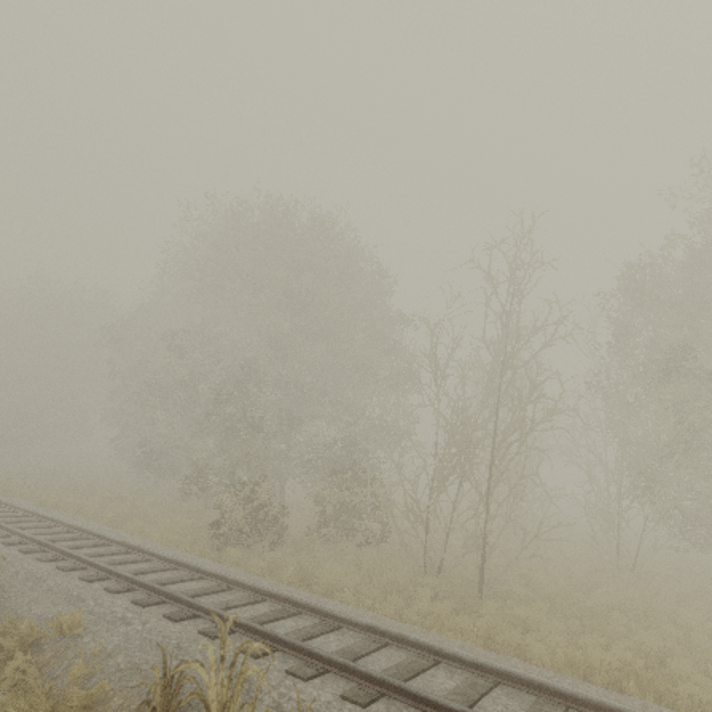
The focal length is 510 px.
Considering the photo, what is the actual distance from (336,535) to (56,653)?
11.9m

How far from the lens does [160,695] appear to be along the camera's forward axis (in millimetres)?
5996

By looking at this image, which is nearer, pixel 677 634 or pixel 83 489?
pixel 677 634

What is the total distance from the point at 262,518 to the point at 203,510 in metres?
6.55

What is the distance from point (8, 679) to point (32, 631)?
116 cm

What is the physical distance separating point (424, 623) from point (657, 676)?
4.61m

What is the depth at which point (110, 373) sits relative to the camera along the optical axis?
3445 cm

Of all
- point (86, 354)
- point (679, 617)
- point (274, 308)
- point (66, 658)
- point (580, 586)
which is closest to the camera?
point (66, 658)

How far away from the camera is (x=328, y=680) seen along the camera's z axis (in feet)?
23.0

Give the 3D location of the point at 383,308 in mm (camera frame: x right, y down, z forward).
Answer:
(1591, -2586, 28101)

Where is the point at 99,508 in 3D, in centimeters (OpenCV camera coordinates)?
(-1115, 676, 2325)

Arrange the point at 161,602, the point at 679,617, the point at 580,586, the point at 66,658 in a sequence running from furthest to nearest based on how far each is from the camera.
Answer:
the point at 580,586 > the point at 679,617 > the point at 161,602 > the point at 66,658

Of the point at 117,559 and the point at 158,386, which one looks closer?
the point at 117,559

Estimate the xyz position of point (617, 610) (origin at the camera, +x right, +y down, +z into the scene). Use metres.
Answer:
(6.70, 6.53, 12.43)

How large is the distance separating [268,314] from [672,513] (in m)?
20.3

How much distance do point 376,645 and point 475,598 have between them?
5.06 metres

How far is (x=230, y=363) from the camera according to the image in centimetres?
2911

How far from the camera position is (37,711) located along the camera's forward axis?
22.6 feet

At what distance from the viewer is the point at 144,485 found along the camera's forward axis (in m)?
32.0

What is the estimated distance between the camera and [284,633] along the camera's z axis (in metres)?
8.66

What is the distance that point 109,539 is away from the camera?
14.1 m

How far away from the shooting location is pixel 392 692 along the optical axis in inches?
260

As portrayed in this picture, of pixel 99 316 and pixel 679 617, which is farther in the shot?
pixel 99 316
